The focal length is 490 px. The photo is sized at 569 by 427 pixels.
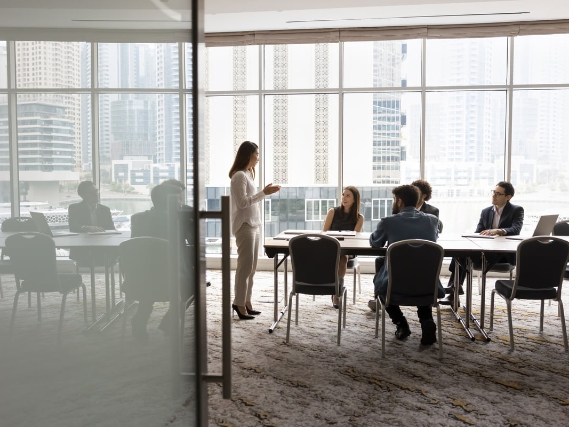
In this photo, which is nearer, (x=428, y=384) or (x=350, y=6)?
(x=428, y=384)

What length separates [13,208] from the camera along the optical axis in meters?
0.87

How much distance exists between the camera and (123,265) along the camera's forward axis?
1209mm

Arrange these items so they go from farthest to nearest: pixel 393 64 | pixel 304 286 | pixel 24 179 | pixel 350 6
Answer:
pixel 393 64, pixel 350 6, pixel 304 286, pixel 24 179

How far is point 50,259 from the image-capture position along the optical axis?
3.07 feet

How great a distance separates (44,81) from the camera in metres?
0.94

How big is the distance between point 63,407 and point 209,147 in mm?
6915

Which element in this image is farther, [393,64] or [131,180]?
[393,64]

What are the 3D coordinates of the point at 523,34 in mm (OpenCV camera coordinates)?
(3246, -2426, 6665)

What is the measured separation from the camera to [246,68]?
7478 millimetres

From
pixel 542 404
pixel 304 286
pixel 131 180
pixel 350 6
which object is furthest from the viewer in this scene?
pixel 350 6

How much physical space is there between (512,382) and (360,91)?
16.2ft

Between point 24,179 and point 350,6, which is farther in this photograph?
point 350,6

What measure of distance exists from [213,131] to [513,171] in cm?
451

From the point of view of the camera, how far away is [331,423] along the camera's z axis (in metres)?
2.75

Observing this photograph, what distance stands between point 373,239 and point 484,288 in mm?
1068

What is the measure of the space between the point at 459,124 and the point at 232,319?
450 cm

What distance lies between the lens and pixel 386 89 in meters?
7.21

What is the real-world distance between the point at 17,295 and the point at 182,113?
76cm

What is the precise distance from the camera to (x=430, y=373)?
11.3ft

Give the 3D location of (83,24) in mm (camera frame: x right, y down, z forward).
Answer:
(-426, -401, 1052)

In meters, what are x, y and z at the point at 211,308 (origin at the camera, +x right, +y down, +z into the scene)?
(-0.77, 1.01, 5.23)

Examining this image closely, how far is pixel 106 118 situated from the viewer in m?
1.13
